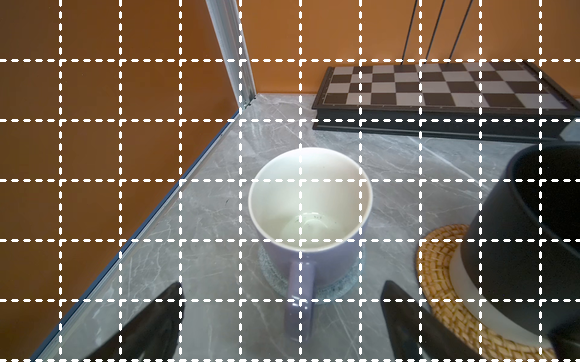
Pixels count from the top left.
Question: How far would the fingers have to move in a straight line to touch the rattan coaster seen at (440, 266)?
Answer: 0.167 metres

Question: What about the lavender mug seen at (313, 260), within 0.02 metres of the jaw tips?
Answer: No

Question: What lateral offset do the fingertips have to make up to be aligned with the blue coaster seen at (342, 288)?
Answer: Right 0.054 metres

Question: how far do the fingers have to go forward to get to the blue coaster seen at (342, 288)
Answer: 0.057 metres

